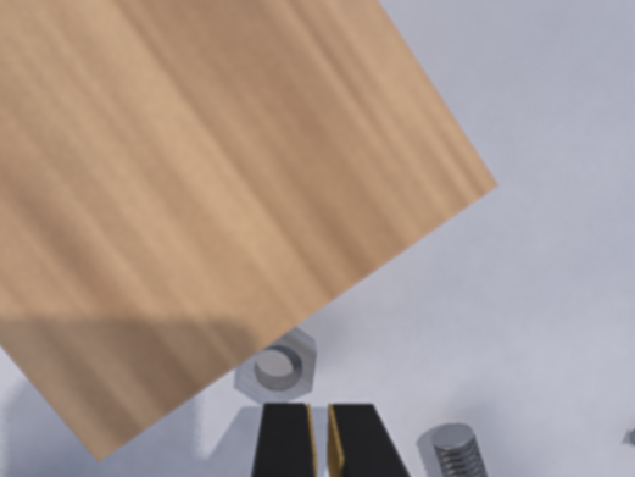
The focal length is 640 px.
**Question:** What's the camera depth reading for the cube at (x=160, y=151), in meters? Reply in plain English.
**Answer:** 0.077 m, roughly.

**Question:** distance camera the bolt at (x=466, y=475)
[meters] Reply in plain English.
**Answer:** Close to 0.145 m.

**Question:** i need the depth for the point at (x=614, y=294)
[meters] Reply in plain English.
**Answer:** I'd estimate 0.152 m.

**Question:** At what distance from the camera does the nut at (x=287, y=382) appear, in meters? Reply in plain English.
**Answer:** The nut at (x=287, y=382) sits about 0.146 m away.

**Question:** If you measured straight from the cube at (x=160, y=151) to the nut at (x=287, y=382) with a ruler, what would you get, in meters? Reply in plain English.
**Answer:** About 0.082 m, straight-line.

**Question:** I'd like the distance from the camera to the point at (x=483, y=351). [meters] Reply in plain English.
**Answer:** Its depth is about 0.153 m.

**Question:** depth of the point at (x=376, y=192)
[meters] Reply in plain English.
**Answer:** Around 0.080 m.

